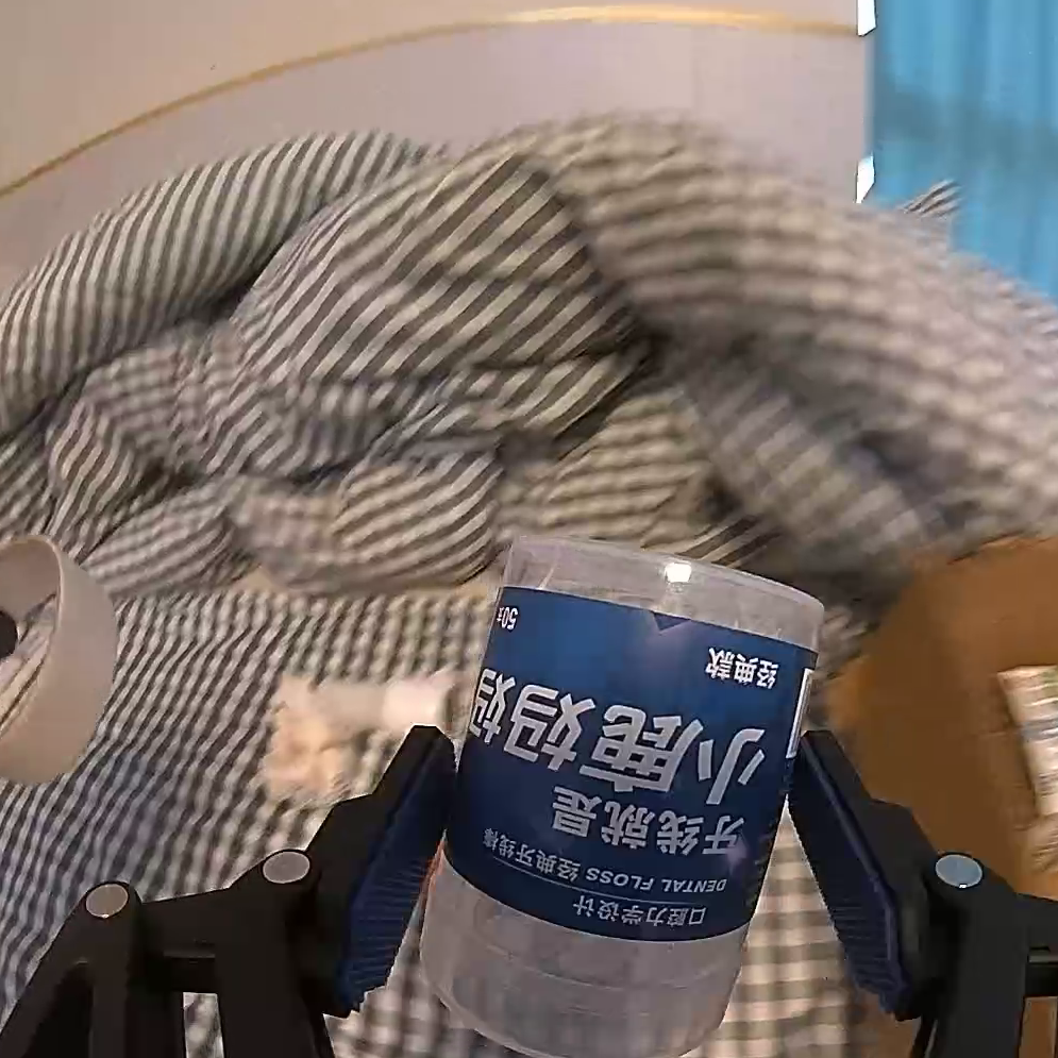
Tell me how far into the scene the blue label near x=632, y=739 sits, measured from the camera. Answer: I'd say 0.091 metres.
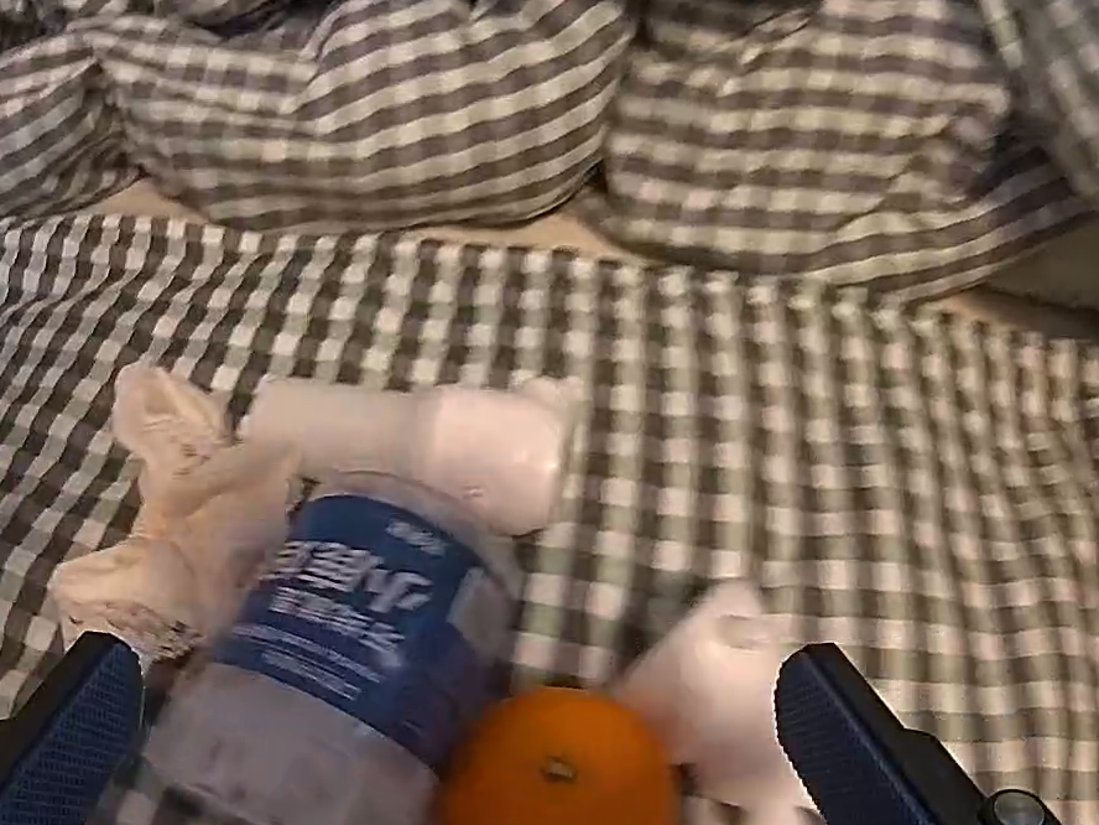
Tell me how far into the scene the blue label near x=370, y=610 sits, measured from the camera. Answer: I'd say 0.159 metres.
